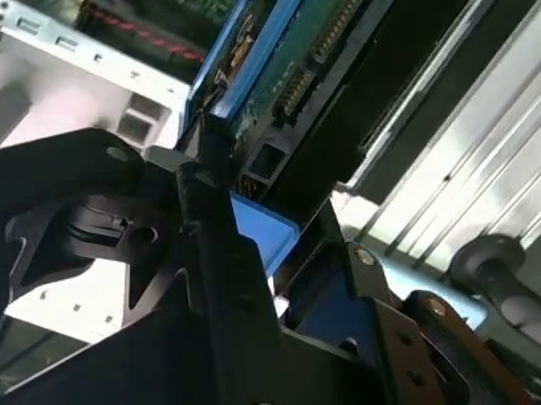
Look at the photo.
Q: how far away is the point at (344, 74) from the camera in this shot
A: 12.5 cm.
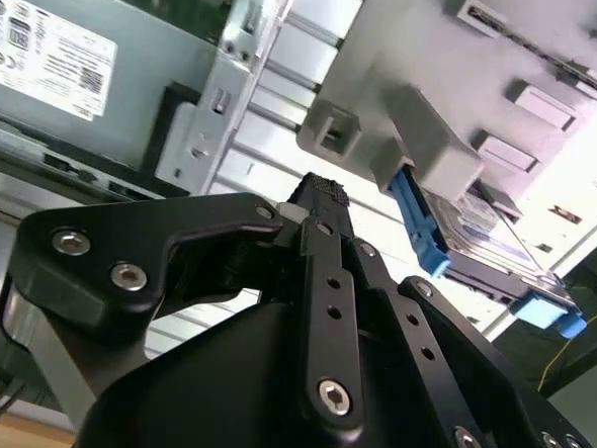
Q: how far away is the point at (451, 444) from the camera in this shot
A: 6.6 cm.
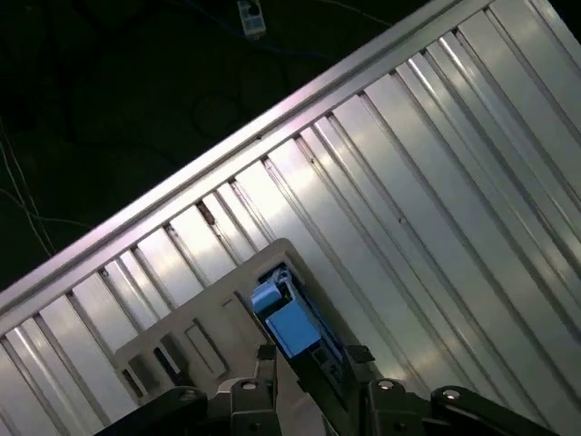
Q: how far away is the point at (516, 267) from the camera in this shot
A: 36.1 cm.
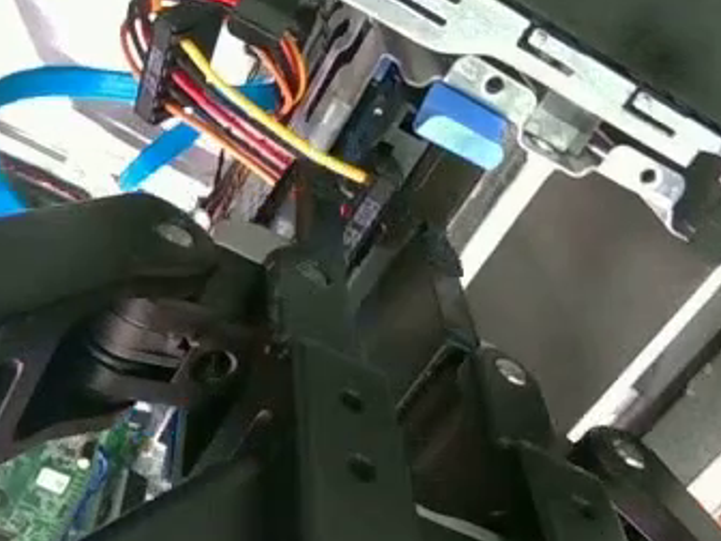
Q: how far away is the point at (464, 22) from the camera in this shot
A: 14.1 cm.
